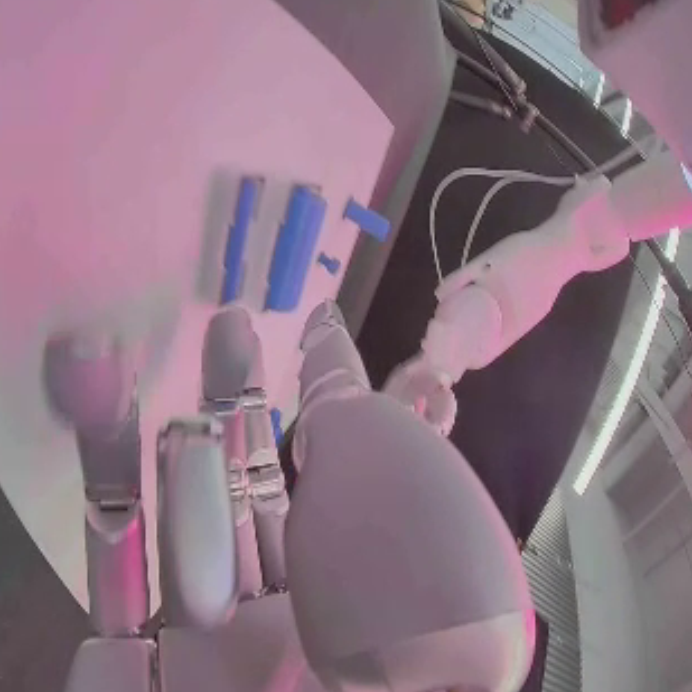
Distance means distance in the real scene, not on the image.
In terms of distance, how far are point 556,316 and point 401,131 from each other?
32.97 inches

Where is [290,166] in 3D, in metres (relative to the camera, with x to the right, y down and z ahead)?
(-0.031, -0.086, 0.168)

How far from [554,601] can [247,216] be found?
1950 mm

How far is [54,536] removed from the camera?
8.3cm

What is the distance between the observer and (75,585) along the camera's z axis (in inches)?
3.89

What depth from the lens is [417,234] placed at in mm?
757

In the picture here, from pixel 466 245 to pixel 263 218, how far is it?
693 millimetres

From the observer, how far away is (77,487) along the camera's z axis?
0.095m

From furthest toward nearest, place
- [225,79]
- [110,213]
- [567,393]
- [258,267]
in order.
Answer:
1. [567,393]
2. [258,267]
3. [225,79]
4. [110,213]

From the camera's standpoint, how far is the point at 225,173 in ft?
0.396

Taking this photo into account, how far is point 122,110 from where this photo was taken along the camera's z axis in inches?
2.58

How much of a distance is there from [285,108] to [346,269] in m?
0.288

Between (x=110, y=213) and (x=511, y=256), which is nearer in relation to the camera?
(x=110, y=213)

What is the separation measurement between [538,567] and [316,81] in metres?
1.892

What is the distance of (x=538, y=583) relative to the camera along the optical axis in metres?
1.215

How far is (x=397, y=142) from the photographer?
37.3cm

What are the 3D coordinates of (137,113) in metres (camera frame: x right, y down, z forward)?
(-0.061, -0.061, 0.071)

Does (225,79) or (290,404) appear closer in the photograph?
(225,79)

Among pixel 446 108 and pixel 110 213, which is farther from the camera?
pixel 446 108

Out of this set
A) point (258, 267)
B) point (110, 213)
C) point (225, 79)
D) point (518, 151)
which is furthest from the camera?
point (518, 151)

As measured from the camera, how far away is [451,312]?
398 millimetres

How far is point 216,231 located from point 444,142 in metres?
0.718

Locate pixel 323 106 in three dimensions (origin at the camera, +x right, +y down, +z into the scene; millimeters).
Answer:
(-11, -121, 171)
